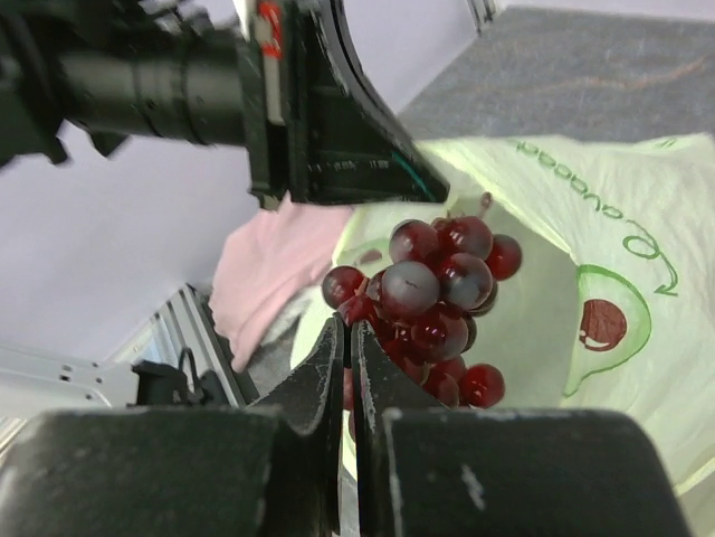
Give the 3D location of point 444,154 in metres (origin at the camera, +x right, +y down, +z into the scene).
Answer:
(0.048, -0.062, 0.236)

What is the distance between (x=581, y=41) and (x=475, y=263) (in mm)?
616

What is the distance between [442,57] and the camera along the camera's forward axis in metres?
0.80

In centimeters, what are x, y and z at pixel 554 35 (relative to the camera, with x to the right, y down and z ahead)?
(29.2, -34.3, 63.3)

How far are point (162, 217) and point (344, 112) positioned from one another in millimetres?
569

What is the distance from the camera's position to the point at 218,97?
0.677 ft

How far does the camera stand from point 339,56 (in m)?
0.20

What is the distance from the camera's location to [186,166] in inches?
26.43

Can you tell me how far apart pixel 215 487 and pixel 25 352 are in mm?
454

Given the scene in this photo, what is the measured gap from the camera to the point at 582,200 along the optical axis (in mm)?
199

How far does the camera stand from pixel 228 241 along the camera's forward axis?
0.68 meters

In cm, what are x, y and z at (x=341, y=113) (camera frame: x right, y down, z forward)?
(-0.7, -7.6, 21.2)

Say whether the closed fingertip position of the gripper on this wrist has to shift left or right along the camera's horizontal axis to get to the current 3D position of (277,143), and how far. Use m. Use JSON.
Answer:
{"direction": "left", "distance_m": 0.036}

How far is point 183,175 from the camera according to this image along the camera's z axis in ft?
2.22

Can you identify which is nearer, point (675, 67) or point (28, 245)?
point (675, 67)

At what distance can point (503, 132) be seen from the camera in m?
0.58

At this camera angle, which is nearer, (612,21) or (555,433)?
(555,433)

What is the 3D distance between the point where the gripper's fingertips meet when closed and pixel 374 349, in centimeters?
3.6

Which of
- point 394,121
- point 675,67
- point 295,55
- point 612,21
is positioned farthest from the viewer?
point 612,21

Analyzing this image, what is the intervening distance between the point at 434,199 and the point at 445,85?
0.54m

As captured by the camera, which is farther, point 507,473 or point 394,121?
point 394,121

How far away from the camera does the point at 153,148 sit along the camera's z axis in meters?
0.63

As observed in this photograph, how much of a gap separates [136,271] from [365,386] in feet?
2.39

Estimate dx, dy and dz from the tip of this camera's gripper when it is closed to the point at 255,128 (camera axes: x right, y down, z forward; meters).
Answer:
(-0.045, -0.087, 0.054)

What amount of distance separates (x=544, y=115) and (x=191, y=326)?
0.60 m

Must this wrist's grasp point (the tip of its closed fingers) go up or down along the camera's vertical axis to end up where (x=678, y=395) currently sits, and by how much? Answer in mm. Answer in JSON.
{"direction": "down", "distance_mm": 27}

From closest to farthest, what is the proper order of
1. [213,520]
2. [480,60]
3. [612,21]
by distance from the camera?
[213,520]
[612,21]
[480,60]
